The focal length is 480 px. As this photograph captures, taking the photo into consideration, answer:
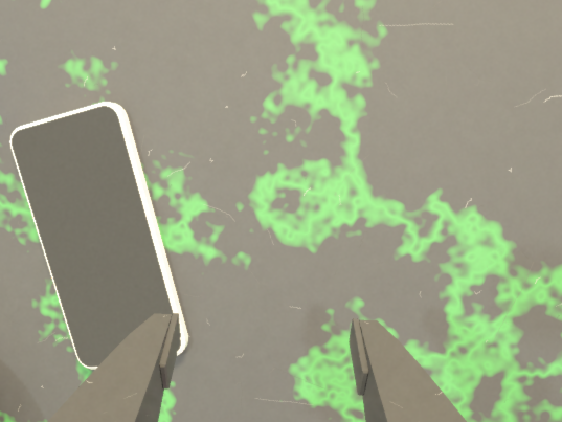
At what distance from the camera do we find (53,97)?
26.1 centimetres

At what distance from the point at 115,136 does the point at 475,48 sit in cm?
18.2

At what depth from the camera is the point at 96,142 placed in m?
0.253

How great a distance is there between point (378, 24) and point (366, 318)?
14.7cm

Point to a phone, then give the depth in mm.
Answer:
(95, 226), 260 mm

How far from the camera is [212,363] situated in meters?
0.272

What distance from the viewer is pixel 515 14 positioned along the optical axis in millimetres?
223

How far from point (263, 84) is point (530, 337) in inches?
7.28

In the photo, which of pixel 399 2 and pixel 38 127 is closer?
pixel 399 2

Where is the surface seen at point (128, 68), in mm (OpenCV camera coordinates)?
(-81, -75, 252)

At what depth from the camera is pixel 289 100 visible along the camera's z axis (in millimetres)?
243

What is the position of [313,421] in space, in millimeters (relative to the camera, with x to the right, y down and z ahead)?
(18, 119, 268)

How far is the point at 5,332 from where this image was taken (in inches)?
11.39

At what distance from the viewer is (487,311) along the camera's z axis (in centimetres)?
24.5

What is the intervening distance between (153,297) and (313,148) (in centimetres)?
11.9

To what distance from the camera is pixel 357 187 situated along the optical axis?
0.803 ft
